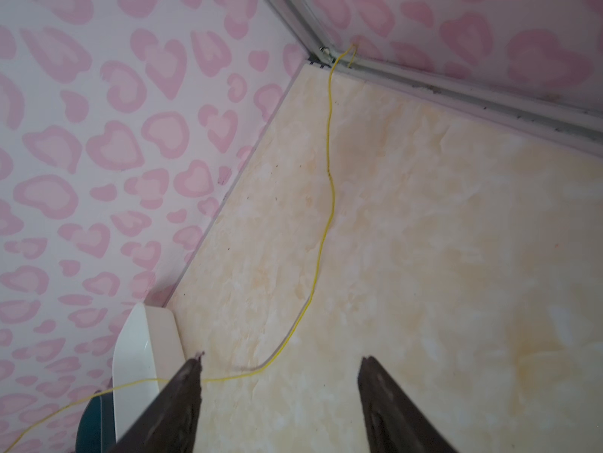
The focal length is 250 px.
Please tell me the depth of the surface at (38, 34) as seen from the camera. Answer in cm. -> Roughly 26.5 cm.
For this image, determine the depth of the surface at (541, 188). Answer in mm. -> The camera is 209 mm from the surface at (541, 188).
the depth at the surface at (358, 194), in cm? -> 30.2 cm.
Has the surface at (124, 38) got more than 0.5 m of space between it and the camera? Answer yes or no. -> No.
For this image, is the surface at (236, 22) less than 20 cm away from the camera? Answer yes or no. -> No.
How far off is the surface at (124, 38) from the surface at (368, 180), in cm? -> About 35.1 cm apart.
